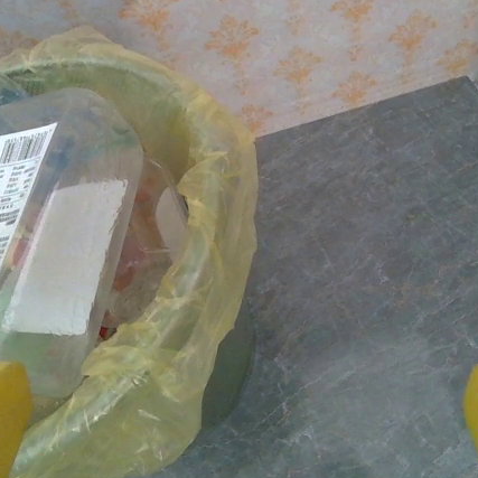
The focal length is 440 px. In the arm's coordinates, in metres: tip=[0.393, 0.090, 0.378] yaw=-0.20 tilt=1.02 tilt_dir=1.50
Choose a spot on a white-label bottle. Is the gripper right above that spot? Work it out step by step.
White-label bottle: pixel (29, 245)
Where the gripper would land: (325, 465)
Error right in the image ≈ -0.101 m
Error up in the image ≈ 0.066 m
Image right, in the arm's axes = (cos(yaw), sin(yaw)) = (cos(-0.20), sin(-0.20)) = (0.980, -0.199)
Image up, in the arm's axes = (-sin(yaw), cos(yaw)) = (0.199, 0.980)
Move = error right × image right + error up × image up = -0.101 × (0.980, -0.199) + 0.066 × (0.199, 0.980) = (-0.086, 0.085) m
New position = tip + move = (0.393, 0.090) + (-0.086, 0.085) = (0.307, 0.175) m
Length of the move = √((-0.086)² + 0.085²) = 0.121 m
Lined up (within 0.02 m)? 0.121 ≥ 0.02, so no
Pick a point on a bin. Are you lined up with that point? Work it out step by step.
Bin: pixel (221, 211)
Where the gripper would land: (325, 465)
Error right in the image ≈ -0.027 m
Error up in the image ≈ 0.093 m
Image right, in the arm's axes = (cos(yaw), sin(yaw)) = (cos(-0.20), sin(-0.20)) = (0.980, -0.199)
Image up, in the arm's axes = (-sin(yaw), cos(yaw)) = (0.199, 0.980)
Move = error right × image right + error up × image up = -0.027 × (0.980, -0.199) + 0.093 × (0.199, 0.980) = (-0.008, 0.097) m
New position = tip + move = (0.393, 0.090) + (-0.008, 0.097) = (0.385, 0.187) m
Length of the move = √((-0.008)² + 0.097²) = 0.097 m
Lined up (within 0.02 m)? 0.097 ≥ 0.02, so no
